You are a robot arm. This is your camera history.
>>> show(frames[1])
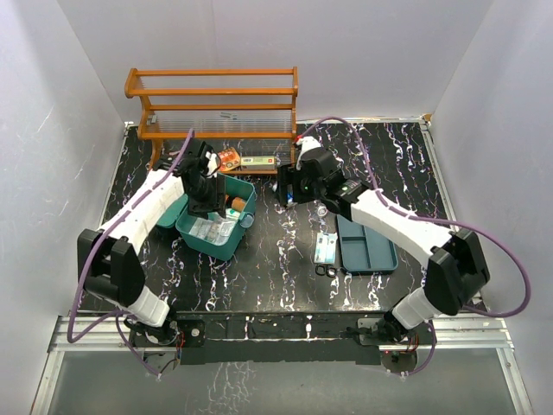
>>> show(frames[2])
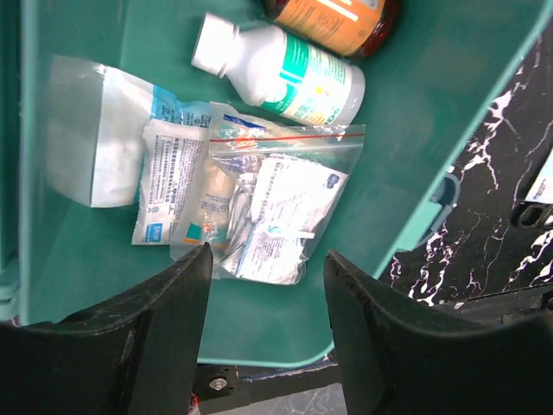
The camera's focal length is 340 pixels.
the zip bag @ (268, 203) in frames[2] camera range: 20 centimetres.
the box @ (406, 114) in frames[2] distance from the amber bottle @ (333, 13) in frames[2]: 6 centimetres.
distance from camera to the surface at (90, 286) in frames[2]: 19 centimetres.
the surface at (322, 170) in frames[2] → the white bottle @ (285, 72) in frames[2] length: 6 centimetres.
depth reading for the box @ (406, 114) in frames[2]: 17 centimetres.
